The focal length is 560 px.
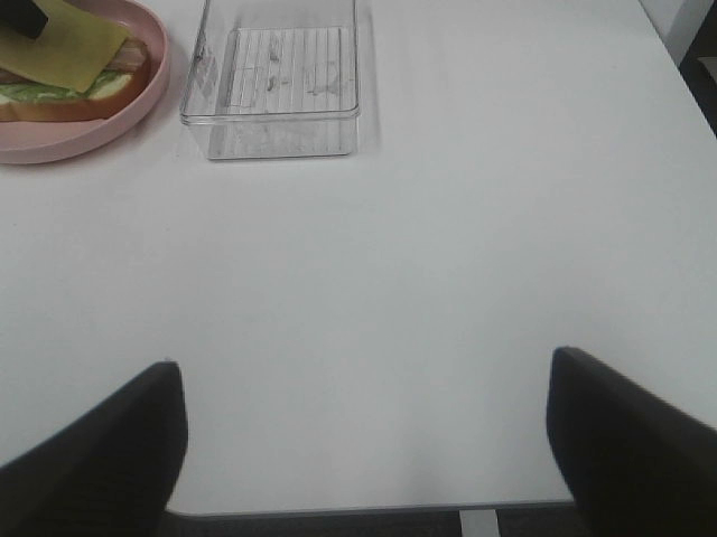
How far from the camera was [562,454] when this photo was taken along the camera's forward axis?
114 millimetres

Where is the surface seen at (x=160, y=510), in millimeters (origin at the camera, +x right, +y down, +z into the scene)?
(-37, 49, 106)

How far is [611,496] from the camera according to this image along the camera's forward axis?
96 millimetres

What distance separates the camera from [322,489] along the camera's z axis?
1.001ft

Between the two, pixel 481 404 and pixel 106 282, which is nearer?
pixel 481 404

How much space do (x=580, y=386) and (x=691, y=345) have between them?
0.292 meters

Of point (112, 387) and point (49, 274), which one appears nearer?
point (112, 387)

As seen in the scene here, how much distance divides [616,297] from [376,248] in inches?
6.27

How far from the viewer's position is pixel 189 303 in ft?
1.223

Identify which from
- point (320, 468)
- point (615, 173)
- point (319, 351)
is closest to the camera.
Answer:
point (320, 468)

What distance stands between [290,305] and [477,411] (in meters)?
0.134

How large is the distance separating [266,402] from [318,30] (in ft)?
1.212

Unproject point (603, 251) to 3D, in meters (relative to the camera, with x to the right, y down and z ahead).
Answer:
(0.166, 0.002, 0.384)

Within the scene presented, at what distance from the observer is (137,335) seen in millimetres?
361

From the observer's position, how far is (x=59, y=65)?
46.7 centimetres

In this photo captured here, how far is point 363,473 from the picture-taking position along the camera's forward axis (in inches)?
12.15

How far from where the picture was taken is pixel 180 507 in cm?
30.3

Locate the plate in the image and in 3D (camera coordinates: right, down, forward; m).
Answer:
[67, 141], at (-0.218, -0.080, 0.424)
